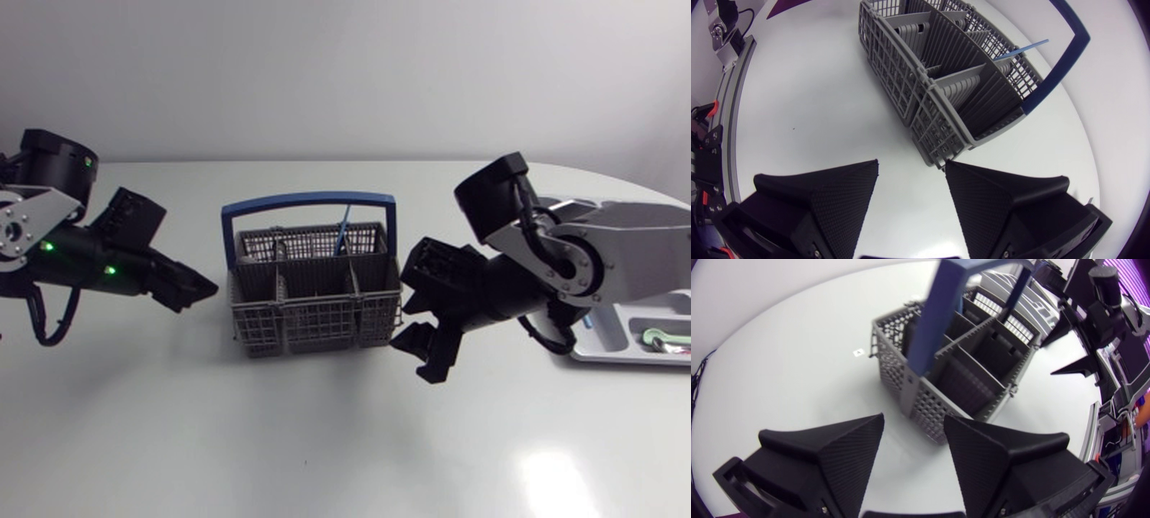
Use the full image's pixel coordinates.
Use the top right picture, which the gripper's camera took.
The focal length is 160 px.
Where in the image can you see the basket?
(950, 79)

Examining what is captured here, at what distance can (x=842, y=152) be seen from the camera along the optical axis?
0.194 m

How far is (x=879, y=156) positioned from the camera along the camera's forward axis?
0.658 ft

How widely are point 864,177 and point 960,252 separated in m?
0.183

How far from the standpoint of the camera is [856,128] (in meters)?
0.210

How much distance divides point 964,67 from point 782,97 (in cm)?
28.6

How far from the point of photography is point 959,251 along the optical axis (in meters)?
0.161

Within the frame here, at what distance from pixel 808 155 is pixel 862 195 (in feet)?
0.478

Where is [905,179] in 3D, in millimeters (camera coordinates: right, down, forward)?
(-11, 73, 194)

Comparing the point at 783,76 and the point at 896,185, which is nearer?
the point at 896,185

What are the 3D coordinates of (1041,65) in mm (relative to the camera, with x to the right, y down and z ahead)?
(417, -180, 388)

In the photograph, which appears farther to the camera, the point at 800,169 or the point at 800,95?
the point at 800,95

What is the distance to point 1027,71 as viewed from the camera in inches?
6.66

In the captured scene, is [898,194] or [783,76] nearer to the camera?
[898,194]

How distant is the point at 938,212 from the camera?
0.182m

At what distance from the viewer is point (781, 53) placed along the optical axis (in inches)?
9.61

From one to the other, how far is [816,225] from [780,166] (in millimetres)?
197

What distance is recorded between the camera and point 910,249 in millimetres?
156
